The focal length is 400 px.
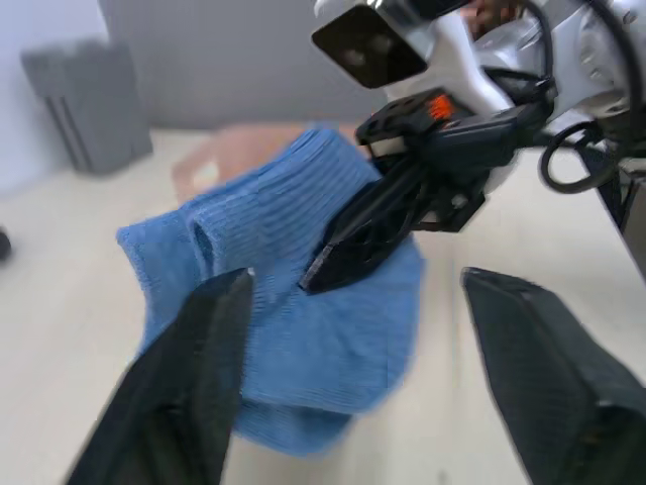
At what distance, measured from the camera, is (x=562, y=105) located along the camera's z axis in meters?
0.227

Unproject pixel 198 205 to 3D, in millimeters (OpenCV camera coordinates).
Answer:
(-39, -11, 124)

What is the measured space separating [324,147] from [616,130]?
0.213 m

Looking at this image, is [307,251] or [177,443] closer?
[177,443]

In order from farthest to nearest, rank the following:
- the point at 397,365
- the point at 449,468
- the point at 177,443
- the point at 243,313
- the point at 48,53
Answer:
the point at 48,53, the point at 449,468, the point at 397,365, the point at 243,313, the point at 177,443

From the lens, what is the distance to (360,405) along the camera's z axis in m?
0.139

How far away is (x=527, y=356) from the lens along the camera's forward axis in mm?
70

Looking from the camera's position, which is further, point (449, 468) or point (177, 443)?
point (449, 468)

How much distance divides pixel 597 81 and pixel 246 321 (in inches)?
9.25

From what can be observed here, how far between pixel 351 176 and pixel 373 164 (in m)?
0.035

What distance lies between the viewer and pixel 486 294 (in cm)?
8.8

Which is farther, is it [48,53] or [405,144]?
[48,53]

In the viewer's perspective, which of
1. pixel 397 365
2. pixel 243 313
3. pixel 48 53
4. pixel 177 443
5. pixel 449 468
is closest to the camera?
pixel 177 443

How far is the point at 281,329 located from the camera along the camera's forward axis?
14.3cm

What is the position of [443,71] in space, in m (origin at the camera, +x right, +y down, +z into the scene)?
(0.053, -0.074, 0.174)

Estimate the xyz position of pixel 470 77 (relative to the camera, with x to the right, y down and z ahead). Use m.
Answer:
(0.064, -0.070, 0.171)

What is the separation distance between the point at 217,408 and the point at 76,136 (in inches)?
26.01

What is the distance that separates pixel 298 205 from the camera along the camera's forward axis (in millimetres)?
143

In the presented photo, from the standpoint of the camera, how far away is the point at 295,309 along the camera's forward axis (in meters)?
0.148

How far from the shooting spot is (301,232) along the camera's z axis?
5.77 inches

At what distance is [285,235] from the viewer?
0.142 meters

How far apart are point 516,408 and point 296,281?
0.290 ft

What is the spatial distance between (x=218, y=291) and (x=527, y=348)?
0.059m
